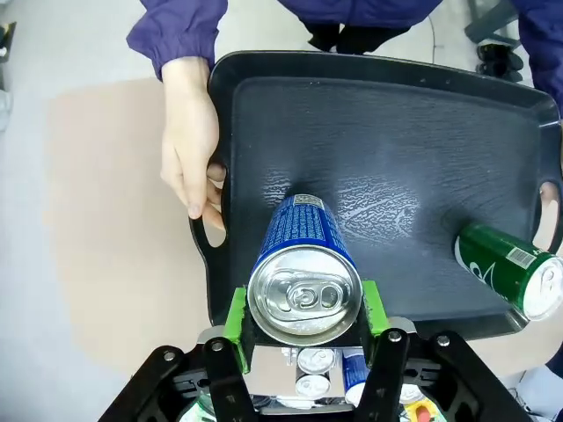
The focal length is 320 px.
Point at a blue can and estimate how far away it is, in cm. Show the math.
Position in the image: (303, 265)
Endpoints: (247, 297), (346, 252)
Apparent span = sqrt((346 - 247)**2 + (297 - 252)**2) = 109 px
Real span ~ 4.9 cm
Distance = focal length * real span / apparent span = 320 * 4.9 / 109 = 14.4 cm
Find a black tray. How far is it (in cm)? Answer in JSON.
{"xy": [397, 122], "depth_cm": 28.7}
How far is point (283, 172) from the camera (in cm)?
30.4
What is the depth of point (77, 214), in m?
0.515
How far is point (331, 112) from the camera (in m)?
0.291
